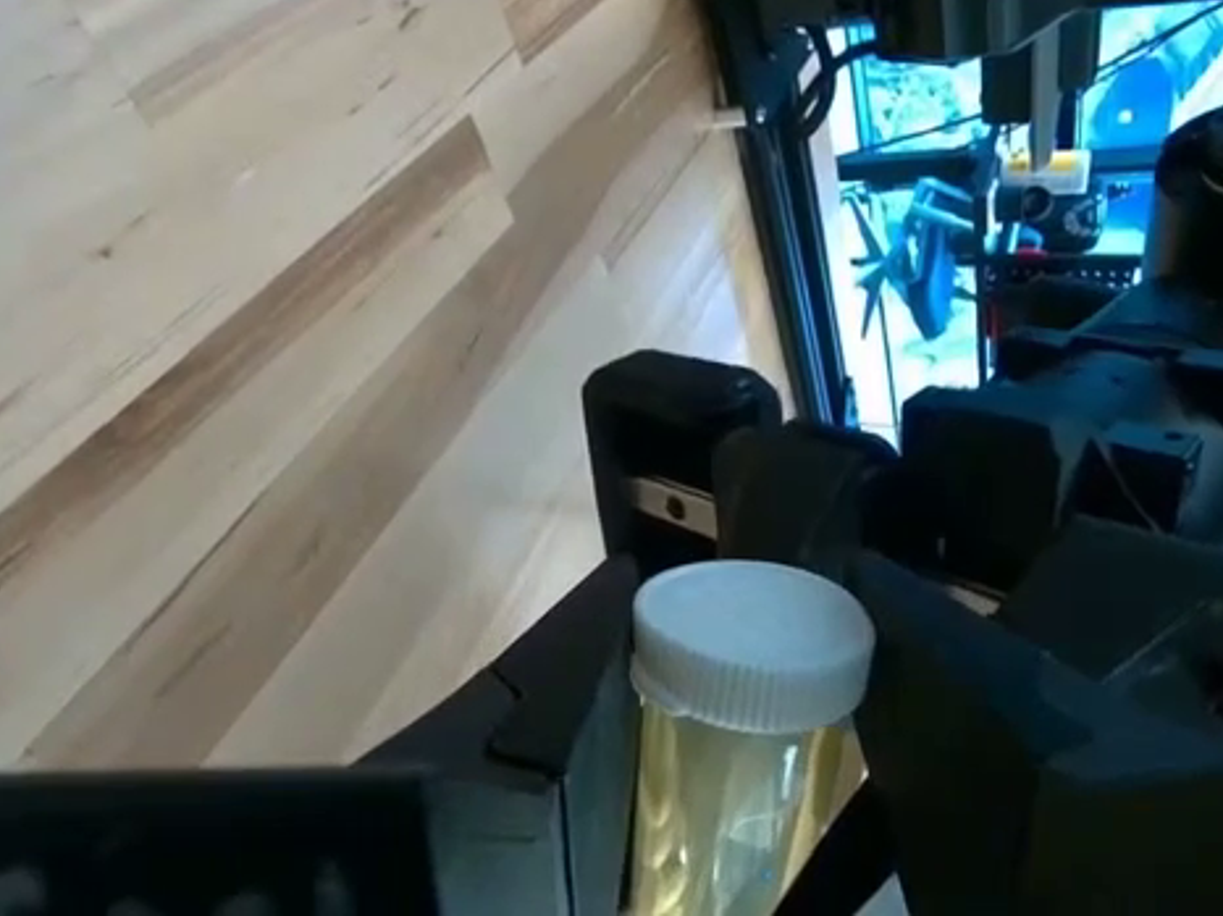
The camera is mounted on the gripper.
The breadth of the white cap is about 0.9 inches.
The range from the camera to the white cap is 3.4 inches.
